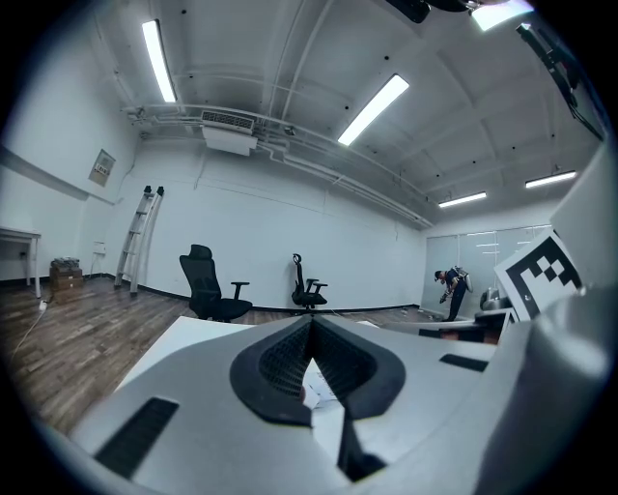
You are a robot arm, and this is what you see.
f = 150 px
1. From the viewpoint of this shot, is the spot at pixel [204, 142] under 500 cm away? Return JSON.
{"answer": true}
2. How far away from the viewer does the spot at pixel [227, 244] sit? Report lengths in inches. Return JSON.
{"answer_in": 93.0}
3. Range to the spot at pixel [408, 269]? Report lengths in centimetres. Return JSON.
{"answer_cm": 389.5}
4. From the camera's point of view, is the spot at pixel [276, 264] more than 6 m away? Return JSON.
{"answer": false}
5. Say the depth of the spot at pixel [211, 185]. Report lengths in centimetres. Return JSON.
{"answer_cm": 230.4}
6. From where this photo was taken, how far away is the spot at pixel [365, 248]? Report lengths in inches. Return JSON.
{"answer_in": 132.1}
